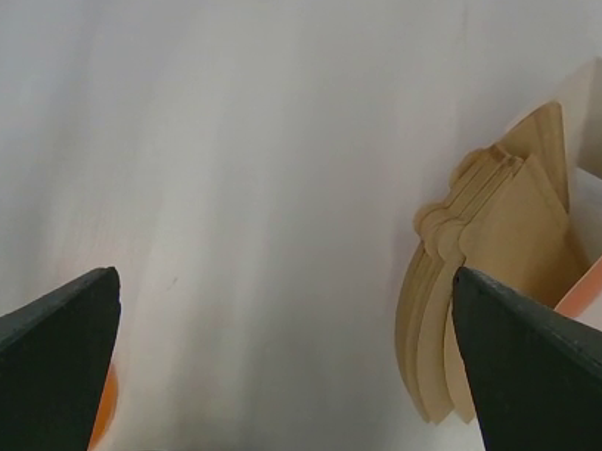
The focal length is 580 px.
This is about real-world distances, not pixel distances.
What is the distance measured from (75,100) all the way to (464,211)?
347 millimetres

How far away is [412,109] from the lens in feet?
1.311

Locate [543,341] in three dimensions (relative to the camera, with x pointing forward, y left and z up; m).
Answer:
(0.097, -0.040, -0.019)

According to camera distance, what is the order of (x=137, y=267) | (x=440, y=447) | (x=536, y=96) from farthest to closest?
1. (x=137, y=267)
2. (x=536, y=96)
3. (x=440, y=447)

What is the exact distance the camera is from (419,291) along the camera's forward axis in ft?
0.923

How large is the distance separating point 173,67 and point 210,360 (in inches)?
9.29

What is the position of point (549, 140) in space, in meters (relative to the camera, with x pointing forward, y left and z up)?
(0.281, -0.121, 0.041)

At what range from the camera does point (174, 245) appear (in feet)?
1.337

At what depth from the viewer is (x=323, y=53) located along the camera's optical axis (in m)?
0.431

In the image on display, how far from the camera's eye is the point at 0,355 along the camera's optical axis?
8.9cm

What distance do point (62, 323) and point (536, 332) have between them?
88mm

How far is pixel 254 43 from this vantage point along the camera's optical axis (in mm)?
449

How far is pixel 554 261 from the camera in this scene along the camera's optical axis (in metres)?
0.312

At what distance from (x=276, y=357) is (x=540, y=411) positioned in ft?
0.911

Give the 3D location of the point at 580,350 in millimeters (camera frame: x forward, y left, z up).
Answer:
(90, -43, -19)

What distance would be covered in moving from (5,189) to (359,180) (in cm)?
28.7

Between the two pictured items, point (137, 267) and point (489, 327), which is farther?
point (137, 267)

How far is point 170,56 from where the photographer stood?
465 millimetres

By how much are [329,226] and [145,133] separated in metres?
0.168

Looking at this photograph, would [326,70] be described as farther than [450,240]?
Yes

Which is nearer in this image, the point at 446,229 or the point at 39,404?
the point at 39,404

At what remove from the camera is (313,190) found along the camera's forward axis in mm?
397

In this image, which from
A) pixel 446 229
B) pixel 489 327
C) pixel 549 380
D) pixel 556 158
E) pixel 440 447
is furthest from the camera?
pixel 440 447
